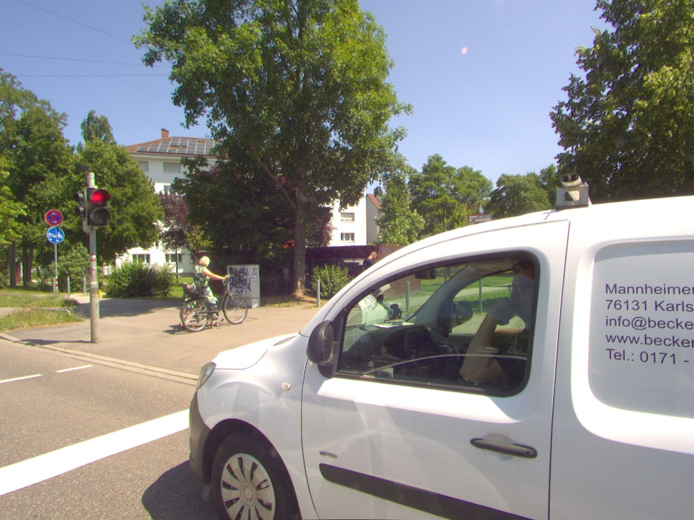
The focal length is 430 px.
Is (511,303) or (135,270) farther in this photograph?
(135,270)

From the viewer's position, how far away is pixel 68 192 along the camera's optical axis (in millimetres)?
31565

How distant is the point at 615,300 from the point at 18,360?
28.7 feet

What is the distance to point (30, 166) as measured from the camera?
33263 millimetres

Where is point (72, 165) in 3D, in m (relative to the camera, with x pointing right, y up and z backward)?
(-21.56, 7.12, -33.68)

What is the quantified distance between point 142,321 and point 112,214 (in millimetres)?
3588

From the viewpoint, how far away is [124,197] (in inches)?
1184

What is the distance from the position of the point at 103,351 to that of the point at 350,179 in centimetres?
945

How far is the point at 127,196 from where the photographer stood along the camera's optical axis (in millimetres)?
30050

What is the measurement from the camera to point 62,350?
26.6 feet

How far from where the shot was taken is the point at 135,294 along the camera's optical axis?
19.7 metres

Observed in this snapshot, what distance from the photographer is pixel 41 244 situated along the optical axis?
29.4 m

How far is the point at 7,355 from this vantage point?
765cm

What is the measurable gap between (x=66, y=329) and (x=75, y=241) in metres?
20.9

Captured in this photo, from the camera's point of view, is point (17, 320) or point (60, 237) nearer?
point (17, 320)

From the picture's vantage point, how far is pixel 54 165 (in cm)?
3485

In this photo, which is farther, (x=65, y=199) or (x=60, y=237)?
(x=65, y=199)

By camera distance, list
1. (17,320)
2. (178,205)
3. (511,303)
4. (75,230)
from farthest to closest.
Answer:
(178,205) → (75,230) → (17,320) → (511,303)

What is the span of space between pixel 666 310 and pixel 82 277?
29.9m

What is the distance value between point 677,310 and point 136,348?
8.36m

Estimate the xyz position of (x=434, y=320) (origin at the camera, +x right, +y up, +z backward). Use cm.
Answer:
(69, -46, -336)

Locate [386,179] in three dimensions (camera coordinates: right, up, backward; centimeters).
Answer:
(174, 341, -1884)

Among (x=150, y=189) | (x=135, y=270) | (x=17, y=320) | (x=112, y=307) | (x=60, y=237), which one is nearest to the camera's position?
(x=17, y=320)
